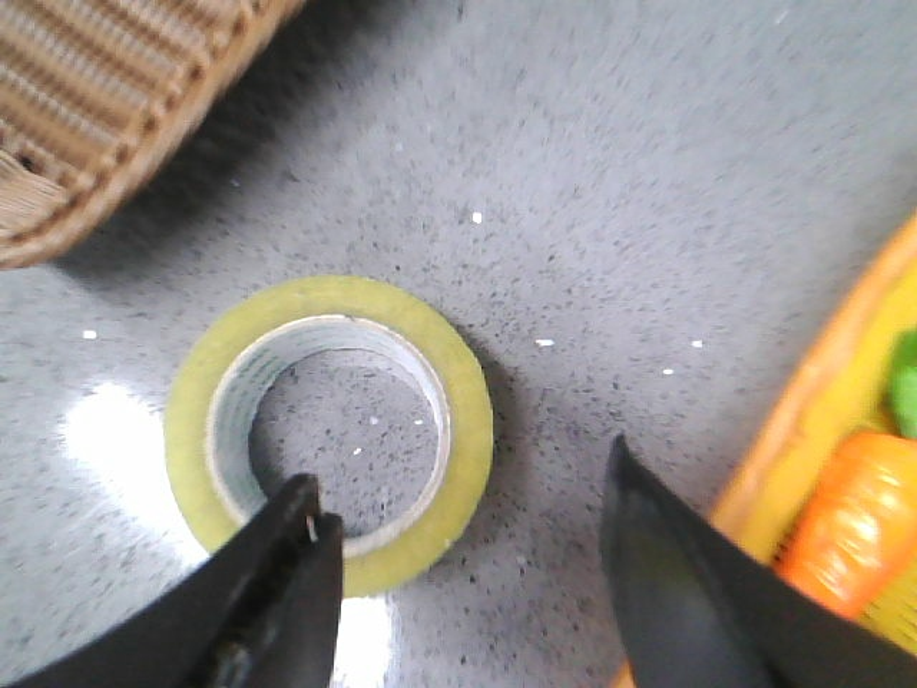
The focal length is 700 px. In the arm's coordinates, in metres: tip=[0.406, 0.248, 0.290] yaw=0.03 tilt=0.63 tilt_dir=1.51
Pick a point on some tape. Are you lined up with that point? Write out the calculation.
Tape: pixel (291, 321)
Spot straight below the gripper: (448, 523)
Gap right in the picture: about -0.053 m
Gap up in the picture: about 0.069 m
Picture right, in the arm's axes = (cos(yaw), sin(yaw)) = (cos(0.03), sin(0.03)) = (1.000, 0.030)
Picture up, in the arm's axes = (-sin(yaw), cos(yaw)) = (-0.030, 1.000)
Move = gap right * picture right + gap up * picture up = -0.053 * (1.000, 0.030) + 0.069 * (-0.030, 1.000) = (-0.055, 0.067) m
Target = tip + move = (0.406, 0.248) + (-0.055, 0.067) = (0.351, 0.315) m
Length of the move = sqrt((-0.055)^2 + 0.067^2) = 0.087 m
Lined up (within 0.02 m)? 0.087 >= 0.02, so no
